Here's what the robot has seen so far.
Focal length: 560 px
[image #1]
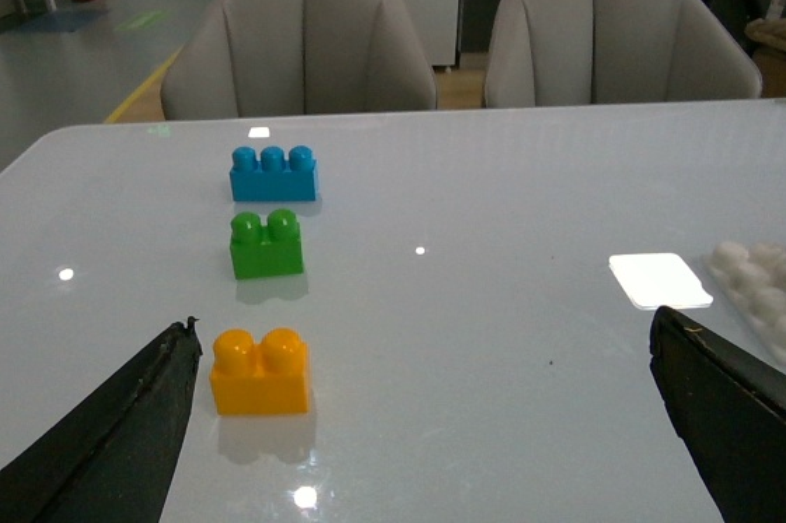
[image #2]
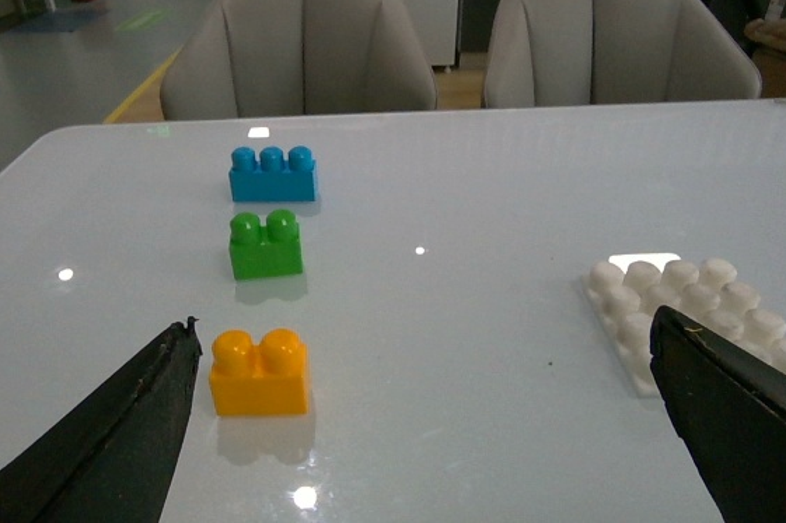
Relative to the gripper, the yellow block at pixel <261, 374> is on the left.
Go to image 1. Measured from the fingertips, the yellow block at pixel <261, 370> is 29.3 centimeters away.
